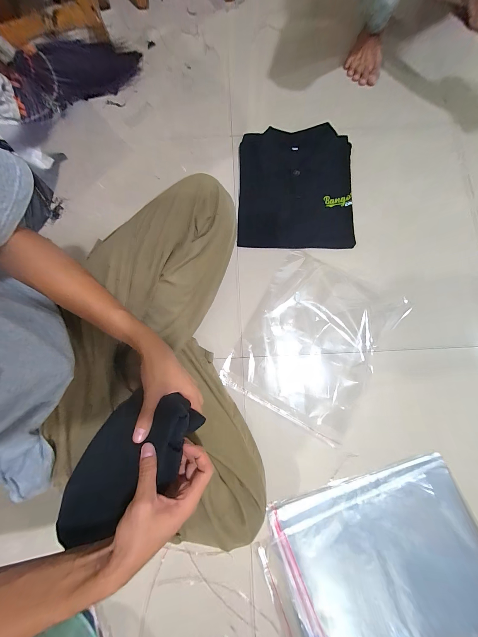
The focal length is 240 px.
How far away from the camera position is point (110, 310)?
332 mm

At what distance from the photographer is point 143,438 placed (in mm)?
313

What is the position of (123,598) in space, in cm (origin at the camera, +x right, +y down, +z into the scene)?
(-21.3, 51.7, 43.5)

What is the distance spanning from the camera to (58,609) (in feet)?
0.793

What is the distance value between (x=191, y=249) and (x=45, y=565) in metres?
0.434

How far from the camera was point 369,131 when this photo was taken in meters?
0.648

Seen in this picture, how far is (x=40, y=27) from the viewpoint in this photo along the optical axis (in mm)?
613

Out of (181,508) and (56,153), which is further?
(56,153)

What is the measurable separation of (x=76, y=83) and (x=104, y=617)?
49.81 inches

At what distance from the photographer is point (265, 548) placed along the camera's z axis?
45.6cm

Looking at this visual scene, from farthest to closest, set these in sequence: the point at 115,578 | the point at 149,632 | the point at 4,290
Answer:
the point at 149,632, the point at 4,290, the point at 115,578

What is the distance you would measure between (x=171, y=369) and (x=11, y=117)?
34.71 inches

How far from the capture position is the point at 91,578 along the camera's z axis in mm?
248

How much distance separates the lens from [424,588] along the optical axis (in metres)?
0.448

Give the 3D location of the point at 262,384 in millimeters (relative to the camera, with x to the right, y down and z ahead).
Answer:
(52, 147, 523)

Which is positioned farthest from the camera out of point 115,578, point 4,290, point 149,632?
point 149,632

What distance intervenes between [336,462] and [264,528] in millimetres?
193

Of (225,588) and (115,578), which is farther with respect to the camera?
(225,588)

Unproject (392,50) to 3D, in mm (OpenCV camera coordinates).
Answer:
(425, -743, 653)

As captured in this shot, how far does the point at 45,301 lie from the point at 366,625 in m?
0.807

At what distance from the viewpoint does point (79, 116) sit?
0.680m

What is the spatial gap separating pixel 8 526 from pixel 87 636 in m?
0.256

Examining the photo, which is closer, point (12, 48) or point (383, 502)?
point (383, 502)
